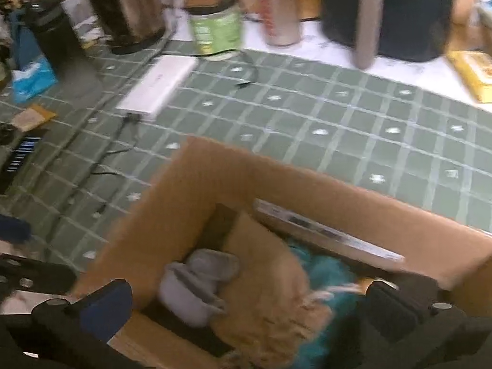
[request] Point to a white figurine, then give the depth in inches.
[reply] I can't tell, because I don't see any white figurine.
[request] Give the pixel coordinates of an open cardboard box.
[reply] (160, 210)
